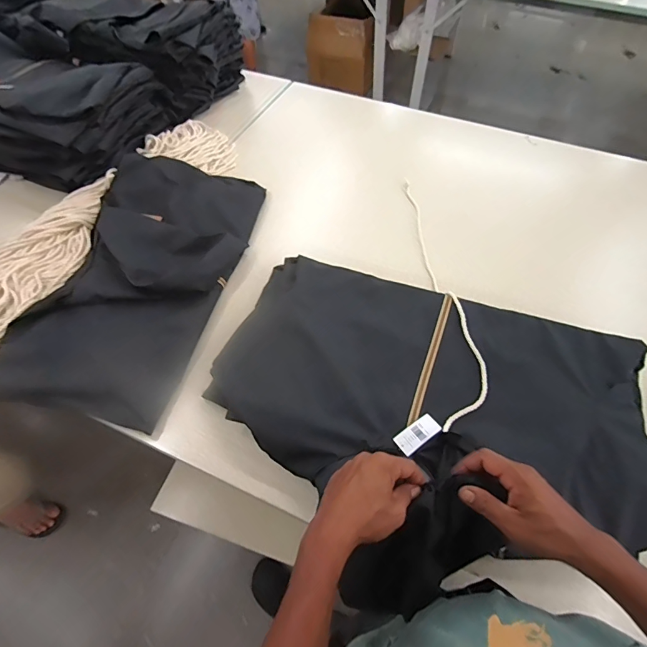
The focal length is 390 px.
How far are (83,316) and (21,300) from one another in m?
0.156

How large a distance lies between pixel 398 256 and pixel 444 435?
430 mm

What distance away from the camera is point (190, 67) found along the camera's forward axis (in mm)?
1074

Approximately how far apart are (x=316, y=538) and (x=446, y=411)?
0.340 metres

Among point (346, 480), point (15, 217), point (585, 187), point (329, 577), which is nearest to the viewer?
point (329, 577)

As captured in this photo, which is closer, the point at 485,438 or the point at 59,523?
the point at 485,438

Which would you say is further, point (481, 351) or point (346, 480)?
point (481, 351)

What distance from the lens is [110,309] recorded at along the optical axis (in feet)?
2.509

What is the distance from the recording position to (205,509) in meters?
0.912

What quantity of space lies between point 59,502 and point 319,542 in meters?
1.281

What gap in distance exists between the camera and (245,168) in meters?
1.054

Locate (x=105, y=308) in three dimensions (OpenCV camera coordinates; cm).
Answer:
(-41.4, -2.9, 76.9)

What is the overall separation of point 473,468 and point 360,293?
0.383m

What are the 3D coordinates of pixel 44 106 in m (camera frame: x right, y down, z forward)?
(-0.597, -0.467, 0.857)

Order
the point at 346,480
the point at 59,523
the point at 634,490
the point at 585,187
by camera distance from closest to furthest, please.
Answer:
the point at 346,480
the point at 634,490
the point at 585,187
the point at 59,523

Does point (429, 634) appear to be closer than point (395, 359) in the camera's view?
Yes

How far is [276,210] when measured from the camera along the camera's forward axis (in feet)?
3.203

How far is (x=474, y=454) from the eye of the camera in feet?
1.437

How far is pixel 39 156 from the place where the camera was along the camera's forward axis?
0.905m

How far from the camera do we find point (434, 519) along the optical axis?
431mm

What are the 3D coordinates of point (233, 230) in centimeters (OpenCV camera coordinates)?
(-19.9, -20.7, 87.8)

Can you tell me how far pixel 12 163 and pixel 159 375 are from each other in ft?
2.259

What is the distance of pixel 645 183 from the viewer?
40.90 inches
